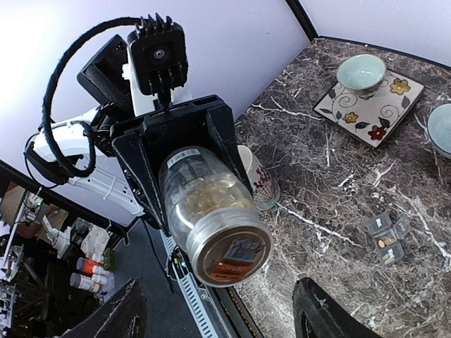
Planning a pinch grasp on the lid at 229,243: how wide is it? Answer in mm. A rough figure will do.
36 millimeters.
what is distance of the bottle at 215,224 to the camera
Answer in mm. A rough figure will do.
99 millimeters.
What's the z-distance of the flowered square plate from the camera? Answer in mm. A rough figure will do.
442 millimeters.
